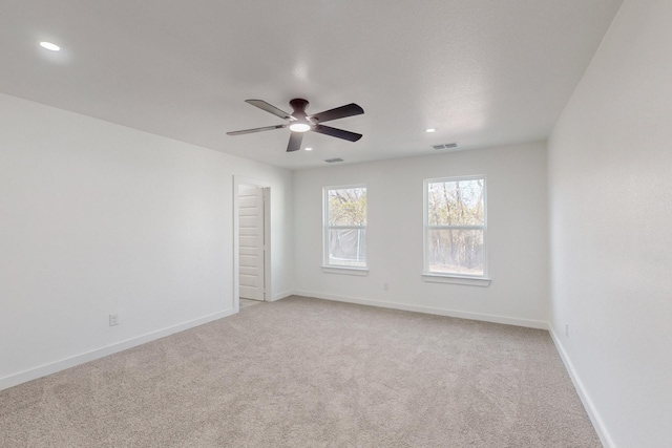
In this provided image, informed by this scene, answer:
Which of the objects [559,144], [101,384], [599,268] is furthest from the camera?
[559,144]

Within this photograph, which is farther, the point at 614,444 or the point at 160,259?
the point at 160,259

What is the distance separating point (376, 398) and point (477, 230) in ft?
10.1

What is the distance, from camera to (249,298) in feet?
19.7

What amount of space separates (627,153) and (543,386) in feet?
6.72

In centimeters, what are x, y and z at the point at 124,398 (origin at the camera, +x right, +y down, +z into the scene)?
(-167, 138, 251)

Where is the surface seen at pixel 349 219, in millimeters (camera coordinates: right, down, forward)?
(239, -77, 5789)

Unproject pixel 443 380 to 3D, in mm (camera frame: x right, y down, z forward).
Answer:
(949, 1379, 2801)

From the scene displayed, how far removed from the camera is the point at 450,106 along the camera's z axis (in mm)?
2969

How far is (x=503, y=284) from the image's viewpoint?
443cm

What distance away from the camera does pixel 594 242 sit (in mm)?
2123

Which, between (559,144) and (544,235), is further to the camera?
(544,235)

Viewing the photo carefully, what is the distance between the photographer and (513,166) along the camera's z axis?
436 cm

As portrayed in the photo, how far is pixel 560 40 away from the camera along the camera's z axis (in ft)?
6.31

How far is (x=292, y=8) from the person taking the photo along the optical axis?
164cm

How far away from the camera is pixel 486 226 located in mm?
4570

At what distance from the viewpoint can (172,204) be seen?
4098 mm

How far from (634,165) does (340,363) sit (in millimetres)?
2713

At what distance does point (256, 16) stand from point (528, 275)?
4.37 meters

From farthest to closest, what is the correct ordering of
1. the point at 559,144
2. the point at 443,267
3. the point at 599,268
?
the point at 443,267 > the point at 559,144 > the point at 599,268

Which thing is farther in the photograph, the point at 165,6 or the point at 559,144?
the point at 559,144

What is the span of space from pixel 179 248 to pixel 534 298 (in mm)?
4771

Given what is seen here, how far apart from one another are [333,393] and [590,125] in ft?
9.04
